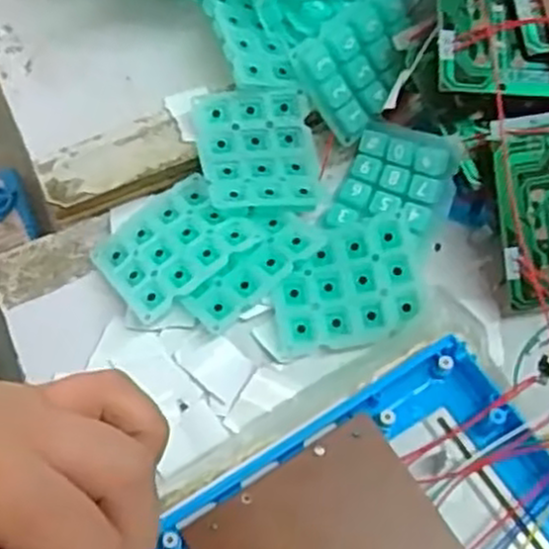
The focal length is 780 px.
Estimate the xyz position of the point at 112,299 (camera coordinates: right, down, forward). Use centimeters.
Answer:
(-6.8, 1.0, 32.6)

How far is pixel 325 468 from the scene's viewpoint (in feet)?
0.853

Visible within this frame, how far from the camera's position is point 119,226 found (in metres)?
0.330

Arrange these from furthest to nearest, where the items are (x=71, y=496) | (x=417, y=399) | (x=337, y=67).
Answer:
(x=337, y=67), (x=417, y=399), (x=71, y=496)

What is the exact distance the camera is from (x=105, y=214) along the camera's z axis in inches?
13.40

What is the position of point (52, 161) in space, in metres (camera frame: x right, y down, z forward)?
(-0.097, -0.049, 0.337)

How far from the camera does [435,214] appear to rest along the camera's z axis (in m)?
0.331

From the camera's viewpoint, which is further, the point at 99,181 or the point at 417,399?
the point at 99,181

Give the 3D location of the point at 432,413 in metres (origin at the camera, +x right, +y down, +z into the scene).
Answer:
(0.054, 0.048, 0.276)

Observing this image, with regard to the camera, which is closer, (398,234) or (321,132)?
(398,234)

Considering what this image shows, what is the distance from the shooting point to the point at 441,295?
30.7cm

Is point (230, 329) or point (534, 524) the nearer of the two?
point (534, 524)

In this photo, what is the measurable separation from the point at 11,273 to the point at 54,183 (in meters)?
0.043

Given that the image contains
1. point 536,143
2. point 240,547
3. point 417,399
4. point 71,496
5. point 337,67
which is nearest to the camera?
point 71,496

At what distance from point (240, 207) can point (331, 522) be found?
0.422 feet

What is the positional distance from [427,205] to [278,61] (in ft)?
0.295

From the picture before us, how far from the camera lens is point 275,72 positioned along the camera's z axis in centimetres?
33.8

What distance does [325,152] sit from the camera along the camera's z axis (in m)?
0.360

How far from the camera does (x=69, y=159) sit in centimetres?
33.7

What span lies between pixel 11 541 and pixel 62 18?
0.881 ft

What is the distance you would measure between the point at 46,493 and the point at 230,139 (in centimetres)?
18.3

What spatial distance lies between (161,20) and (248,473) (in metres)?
0.227

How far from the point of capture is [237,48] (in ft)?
1.090
